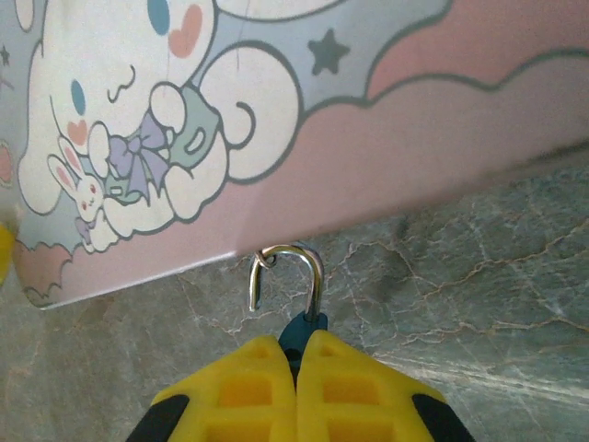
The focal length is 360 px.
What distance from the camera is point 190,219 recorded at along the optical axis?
68 millimetres

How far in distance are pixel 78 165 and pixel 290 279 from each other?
0.09 meters

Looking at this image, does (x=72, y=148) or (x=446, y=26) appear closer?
(x=446, y=26)

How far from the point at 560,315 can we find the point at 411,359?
1.90 inches

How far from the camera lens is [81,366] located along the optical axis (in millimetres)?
286

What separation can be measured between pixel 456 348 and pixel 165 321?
16.0 cm

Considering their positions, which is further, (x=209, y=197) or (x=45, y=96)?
(x=45, y=96)

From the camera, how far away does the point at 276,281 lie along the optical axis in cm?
15.6

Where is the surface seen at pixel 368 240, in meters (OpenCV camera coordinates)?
(0.025, 0.008, 0.128)

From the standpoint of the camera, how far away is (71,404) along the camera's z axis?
31.1 cm

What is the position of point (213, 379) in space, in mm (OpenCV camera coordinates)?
(-15, 29, 64)

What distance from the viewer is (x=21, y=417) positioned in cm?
39.8

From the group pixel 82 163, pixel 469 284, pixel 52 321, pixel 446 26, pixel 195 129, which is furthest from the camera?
pixel 52 321

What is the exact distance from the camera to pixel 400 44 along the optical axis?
43 mm

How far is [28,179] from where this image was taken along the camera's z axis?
0.10 metres

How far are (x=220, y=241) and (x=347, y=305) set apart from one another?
85 millimetres

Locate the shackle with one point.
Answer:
[315,282]

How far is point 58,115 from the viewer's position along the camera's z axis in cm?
8.9
